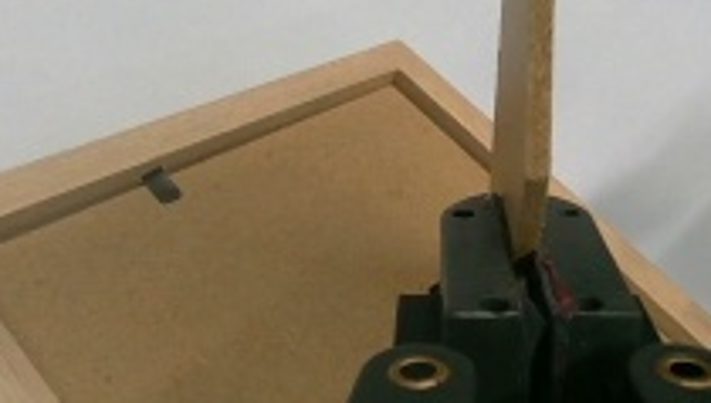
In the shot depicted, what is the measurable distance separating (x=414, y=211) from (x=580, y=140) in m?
0.11

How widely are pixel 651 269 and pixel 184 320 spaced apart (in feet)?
0.33

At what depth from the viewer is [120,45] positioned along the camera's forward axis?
0.20 meters

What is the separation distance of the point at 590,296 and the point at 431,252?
0.227 ft

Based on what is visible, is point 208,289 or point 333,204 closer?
point 208,289

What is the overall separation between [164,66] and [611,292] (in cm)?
15.7

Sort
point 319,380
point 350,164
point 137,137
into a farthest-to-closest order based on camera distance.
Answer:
point 350,164
point 137,137
point 319,380

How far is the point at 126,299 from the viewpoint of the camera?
0.368 feet

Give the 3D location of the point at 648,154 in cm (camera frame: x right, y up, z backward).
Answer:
(10.2, 1.7, -24.6)

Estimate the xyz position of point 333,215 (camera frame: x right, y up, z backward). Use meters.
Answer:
(-0.004, -0.003, -0.144)

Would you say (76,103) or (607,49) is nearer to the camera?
(76,103)

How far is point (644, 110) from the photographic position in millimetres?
257

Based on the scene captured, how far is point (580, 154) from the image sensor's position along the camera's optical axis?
0.23m

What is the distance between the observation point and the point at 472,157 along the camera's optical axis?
170mm

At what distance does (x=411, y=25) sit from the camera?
0.24m

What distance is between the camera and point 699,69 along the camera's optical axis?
28.1cm

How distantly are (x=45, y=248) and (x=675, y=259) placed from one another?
18.3 cm

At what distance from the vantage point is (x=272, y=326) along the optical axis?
11.7 cm

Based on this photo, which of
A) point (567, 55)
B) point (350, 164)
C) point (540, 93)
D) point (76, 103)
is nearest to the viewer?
point (540, 93)

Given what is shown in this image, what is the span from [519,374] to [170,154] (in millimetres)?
82

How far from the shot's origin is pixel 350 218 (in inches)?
5.73

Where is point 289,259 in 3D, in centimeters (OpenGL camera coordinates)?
(-1.1, -1.0, -13.1)

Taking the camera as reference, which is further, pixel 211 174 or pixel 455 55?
pixel 455 55
